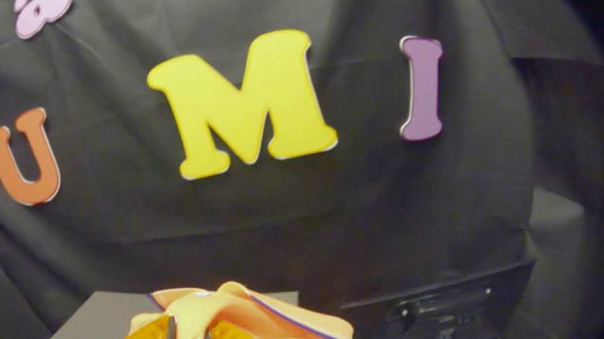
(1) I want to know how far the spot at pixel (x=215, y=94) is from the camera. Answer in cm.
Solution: 59.2 cm, roughly.
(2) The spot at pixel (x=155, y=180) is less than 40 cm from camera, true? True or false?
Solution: false
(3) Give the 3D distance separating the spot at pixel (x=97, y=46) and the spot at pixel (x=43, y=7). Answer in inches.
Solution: Looks like 9.7 in.
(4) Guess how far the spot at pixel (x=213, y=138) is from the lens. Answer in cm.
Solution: That's 62.2 cm.
